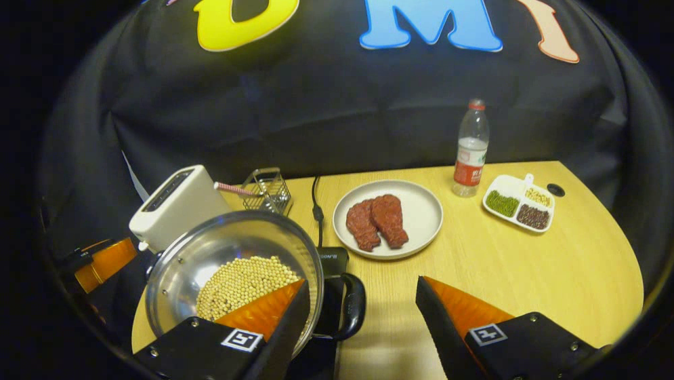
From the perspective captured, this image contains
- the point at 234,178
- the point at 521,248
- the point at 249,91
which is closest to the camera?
the point at 521,248

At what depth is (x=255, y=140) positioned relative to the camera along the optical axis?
1.833 ft

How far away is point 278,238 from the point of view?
0.256m

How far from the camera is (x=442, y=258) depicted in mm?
315

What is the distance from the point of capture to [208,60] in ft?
1.311

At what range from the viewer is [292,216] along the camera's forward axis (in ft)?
1.573

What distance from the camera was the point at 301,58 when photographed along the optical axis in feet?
1.376

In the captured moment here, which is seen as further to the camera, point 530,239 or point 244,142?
point 244,142

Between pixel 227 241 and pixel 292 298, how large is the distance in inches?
8.28

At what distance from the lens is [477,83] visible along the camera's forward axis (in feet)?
1.266

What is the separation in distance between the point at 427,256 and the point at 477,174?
221mm

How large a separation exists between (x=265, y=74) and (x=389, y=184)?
16.83 inches

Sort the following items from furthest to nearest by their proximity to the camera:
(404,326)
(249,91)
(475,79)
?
(249,91), (475,79), (404,326)

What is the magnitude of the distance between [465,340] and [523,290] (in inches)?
11.49

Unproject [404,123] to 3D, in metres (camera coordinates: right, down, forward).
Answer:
(0.164, -0.188, 0.500)

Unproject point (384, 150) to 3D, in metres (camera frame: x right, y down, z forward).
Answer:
(0.123, -0.119, 0.553)

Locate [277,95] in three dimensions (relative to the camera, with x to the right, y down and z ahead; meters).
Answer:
(-0.153, -0.265, 0.481)

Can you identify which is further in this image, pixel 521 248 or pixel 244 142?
pixel 244 142

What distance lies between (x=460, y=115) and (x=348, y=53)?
0.320 meters

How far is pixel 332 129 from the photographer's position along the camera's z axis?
0.534 meters

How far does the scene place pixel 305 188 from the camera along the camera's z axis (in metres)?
0.574

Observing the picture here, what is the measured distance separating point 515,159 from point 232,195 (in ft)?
2.801

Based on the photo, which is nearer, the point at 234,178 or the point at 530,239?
the point at 530,239
